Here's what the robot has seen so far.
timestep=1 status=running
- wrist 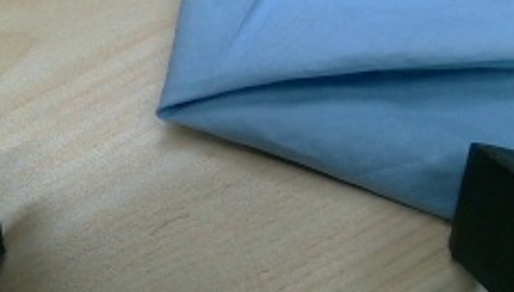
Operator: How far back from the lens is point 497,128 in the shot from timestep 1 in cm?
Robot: 10
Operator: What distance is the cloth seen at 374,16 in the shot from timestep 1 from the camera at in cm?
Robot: 11
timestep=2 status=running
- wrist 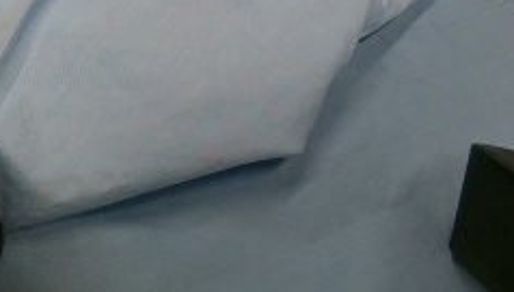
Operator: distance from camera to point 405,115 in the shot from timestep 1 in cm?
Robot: 10
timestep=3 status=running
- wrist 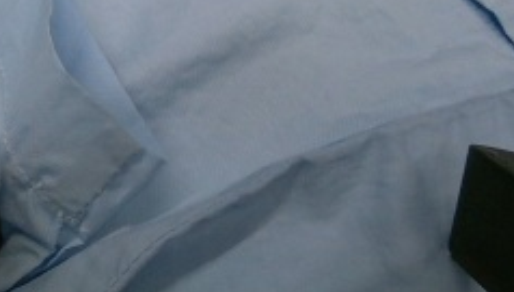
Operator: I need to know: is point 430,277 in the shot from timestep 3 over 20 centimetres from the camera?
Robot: no
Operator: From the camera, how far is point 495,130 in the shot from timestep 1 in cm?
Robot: 10
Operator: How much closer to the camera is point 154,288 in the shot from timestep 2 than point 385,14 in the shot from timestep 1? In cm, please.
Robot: 2
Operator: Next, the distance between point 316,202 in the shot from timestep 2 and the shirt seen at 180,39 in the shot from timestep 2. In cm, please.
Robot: 5
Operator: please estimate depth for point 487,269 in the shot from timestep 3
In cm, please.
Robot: 9
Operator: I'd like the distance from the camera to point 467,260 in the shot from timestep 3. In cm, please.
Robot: 10
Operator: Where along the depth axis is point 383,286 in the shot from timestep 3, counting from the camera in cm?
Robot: 10
